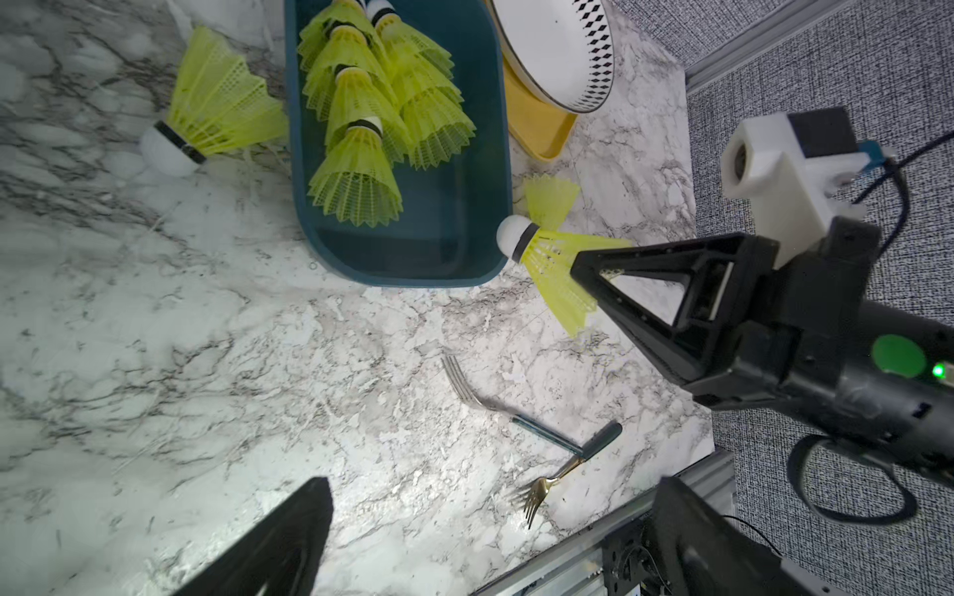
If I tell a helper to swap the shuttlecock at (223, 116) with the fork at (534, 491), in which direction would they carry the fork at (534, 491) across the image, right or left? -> left
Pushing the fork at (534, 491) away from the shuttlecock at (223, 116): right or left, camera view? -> right
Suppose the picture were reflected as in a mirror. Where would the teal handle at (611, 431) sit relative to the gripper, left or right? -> left
